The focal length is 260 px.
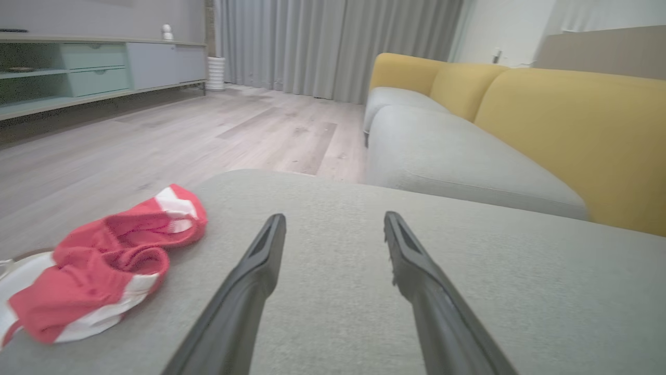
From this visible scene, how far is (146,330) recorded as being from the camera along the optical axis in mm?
199

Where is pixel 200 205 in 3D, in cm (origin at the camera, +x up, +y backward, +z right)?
(-0.9, -34.3, -18.0)

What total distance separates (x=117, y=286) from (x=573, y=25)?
2287mm

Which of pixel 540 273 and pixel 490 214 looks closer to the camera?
pixel 540 273

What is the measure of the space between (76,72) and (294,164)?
1.407 meters

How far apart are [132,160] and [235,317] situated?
1.531 metres

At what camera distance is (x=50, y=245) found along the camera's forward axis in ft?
2.314

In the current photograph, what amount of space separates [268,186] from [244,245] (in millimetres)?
159

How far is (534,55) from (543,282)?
6.364ft

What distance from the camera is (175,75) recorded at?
2210 mm

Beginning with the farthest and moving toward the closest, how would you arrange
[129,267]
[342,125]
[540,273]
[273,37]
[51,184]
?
[273,37] > [342,125] > [51,184] > [540,273] > [129,267]

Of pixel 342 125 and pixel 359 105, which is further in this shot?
pixel 359 105

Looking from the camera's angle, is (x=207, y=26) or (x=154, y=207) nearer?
(x=154, y=207)

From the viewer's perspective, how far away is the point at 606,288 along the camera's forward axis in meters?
0.288

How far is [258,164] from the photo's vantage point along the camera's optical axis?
1386 mm

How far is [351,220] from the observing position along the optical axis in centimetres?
35.7

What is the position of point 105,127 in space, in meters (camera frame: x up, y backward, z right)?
(0.456, -1.560, -1.448)

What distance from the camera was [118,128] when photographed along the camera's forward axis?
1579 mm

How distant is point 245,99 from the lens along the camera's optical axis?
2873mm

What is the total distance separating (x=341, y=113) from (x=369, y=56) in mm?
1146

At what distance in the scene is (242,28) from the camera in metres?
3.436

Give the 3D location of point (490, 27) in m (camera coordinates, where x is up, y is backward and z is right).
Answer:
(1.548, -2.220, 1.423)

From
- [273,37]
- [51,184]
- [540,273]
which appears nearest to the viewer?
[540,273]
